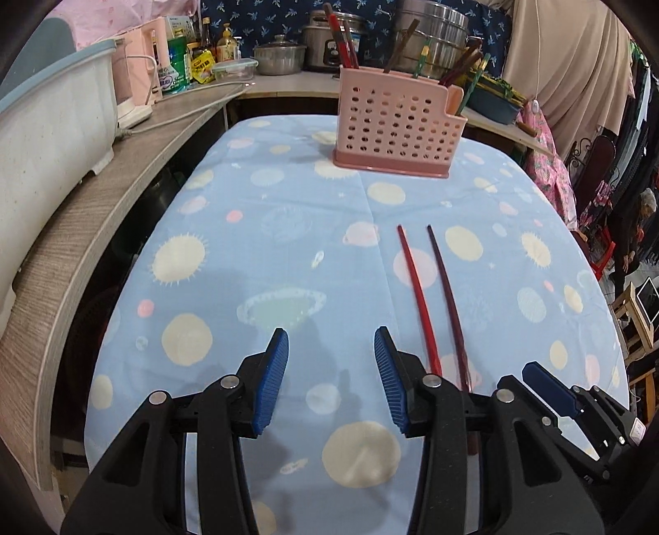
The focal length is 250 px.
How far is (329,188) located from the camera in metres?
0.307

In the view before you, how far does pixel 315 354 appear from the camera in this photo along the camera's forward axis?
0.182 metres

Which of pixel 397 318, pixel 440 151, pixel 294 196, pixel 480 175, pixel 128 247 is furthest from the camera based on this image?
pixel 128 247

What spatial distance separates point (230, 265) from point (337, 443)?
178 mm

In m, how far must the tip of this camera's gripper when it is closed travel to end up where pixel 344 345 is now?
0.064

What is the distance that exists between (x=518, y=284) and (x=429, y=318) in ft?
0.453

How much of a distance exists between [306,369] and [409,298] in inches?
4.26

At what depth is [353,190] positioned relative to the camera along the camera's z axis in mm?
307

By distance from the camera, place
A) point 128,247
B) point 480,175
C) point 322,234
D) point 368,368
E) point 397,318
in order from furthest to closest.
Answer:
1. point 128,247
2. point 480,175
3. point 322,234
4. point 397,318
5. point 368,368

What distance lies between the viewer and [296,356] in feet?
0.591

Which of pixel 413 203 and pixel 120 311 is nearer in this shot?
pixel 120 311

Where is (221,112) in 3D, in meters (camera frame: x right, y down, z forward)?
(-0.275, -0.391, 0.514)

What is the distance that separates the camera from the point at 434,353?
183mm

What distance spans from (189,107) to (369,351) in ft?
1.707

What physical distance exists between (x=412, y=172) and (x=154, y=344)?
383 mm

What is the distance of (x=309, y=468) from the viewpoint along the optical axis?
130 millimetres

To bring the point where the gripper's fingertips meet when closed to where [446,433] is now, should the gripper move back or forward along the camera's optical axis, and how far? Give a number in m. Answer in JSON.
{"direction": "back", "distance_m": 0.079}

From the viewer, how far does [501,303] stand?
0.713 feet

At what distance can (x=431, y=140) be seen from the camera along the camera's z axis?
0.307 metres

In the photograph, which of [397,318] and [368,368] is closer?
[368,368]

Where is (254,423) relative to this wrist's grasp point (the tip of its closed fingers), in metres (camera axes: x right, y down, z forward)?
(-0.022, 0.011, -0.069)

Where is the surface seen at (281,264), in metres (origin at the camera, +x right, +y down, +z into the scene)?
(-0.045, -0.002, 0.231)

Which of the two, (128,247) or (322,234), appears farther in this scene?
(128,247)

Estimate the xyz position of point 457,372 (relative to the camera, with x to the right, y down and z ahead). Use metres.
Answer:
(0.104, 0.086, 0.175)

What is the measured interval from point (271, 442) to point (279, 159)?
349 mm

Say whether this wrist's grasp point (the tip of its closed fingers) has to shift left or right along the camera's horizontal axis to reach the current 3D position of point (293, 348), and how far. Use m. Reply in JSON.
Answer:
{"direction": "left", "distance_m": 0.028}

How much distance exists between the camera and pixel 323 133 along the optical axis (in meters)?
0.416
